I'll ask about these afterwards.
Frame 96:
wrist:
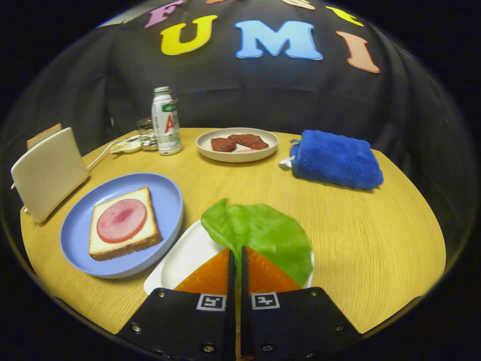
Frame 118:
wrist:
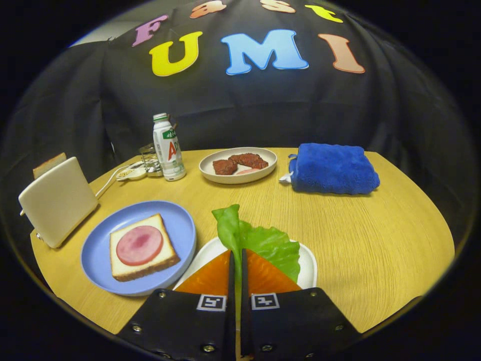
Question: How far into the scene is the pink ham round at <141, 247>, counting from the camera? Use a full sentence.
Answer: The pink ham round at <141, 247> is at a depth of 17.7 centimeters.

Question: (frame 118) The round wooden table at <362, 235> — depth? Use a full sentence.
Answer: The z-distance from the camera to the round wooden table at <362, 235> is 18.6 centimeters.

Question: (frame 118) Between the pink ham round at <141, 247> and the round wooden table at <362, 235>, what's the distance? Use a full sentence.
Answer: The distance from the pink ham round at <141, 247> to the round wooden table at <362, 235> is 32.4 centimeters.

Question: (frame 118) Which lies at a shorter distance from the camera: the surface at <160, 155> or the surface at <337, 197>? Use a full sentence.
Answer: From the camera's viewpoint, the closer of the surface at <160, 155> and the surface at <337, 197> is the surface at <337, 197>.

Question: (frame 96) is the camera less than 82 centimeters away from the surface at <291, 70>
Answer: Yes

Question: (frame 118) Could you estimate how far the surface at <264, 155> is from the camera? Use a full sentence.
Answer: The depth at the surface at <264, 155> is 48.0 centimeters.

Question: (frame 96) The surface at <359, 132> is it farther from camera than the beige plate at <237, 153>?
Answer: Yes

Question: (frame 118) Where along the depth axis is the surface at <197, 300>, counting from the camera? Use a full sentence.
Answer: From where the picture was taken, the surface at <197, 300> is about 5.9 centimeters away.

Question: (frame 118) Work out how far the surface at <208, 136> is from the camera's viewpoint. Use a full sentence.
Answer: The z-distance from the camera to the surface at <208, 136> is 72.5 centimeters.

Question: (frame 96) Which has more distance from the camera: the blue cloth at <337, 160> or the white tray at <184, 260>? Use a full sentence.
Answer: Comparing the blue cloth at <337, 160> and the white tray at <184, 260>, the more distant object is the blue cloth.

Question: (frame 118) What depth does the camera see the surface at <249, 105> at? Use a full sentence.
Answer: The surface at <249, 105> has a depth from the camera of 63.3 centimeters.

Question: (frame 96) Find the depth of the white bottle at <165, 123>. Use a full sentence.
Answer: Seen from the camera, the white bottle at <165, 123> lies at a depth of 35.5 centimeters.

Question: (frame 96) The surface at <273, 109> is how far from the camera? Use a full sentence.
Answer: The surface at <273, 109> is at a depth of 61.0 centimeters.

